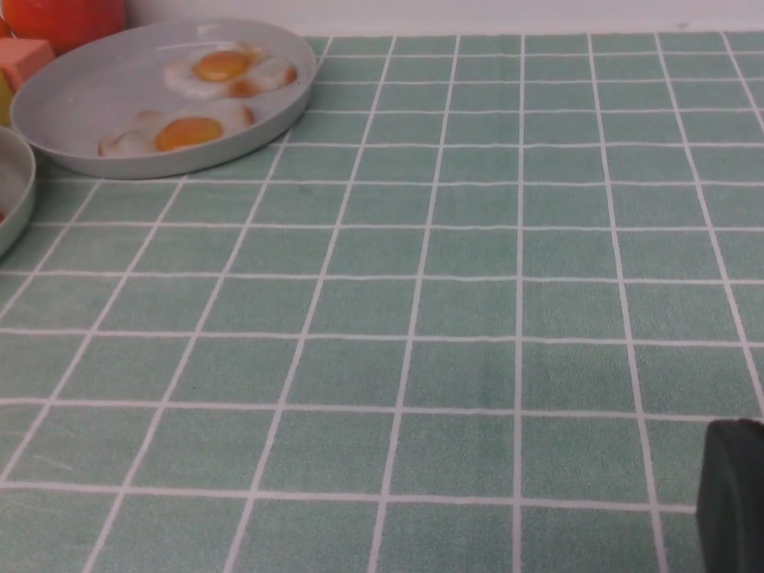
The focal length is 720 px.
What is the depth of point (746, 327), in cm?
31.5
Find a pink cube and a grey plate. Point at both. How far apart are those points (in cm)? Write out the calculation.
Pink cube: pixel (21, 56), depth ≈ 46.3 cm
Grey plate: pixel (99, 84), depth ≈ 49.2 cm
Offset across the image ≈ 3.7 cm
Depth offset = 49.2 - 46.3 = 2.9 cm
Total distance = sqrt(offset across the image^2 + depth offset^2) = sqrt(3.7^2 + 2.9^2) = 4.7 cm
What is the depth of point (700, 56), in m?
0.498
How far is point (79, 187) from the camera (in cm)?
41.5
